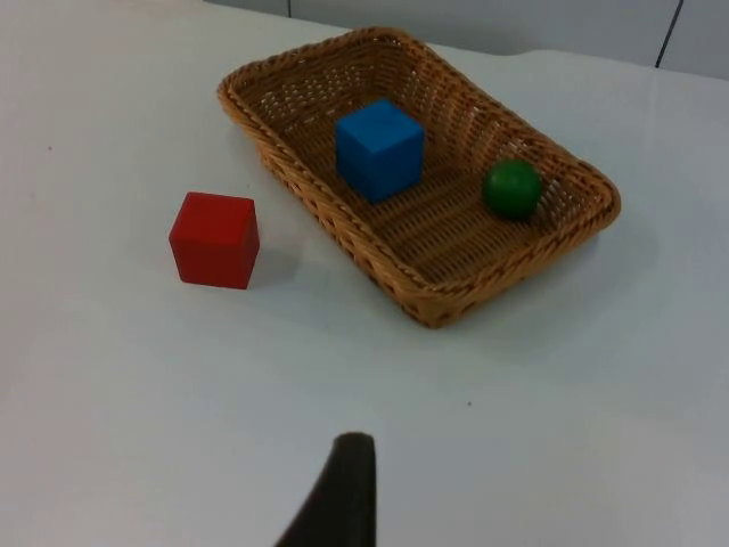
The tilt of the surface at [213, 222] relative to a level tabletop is 3°.
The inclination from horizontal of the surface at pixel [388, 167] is 89°.
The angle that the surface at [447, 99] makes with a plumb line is 21°.
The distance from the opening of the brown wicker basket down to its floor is 5.6 centimetres.
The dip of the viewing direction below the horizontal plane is 49°.
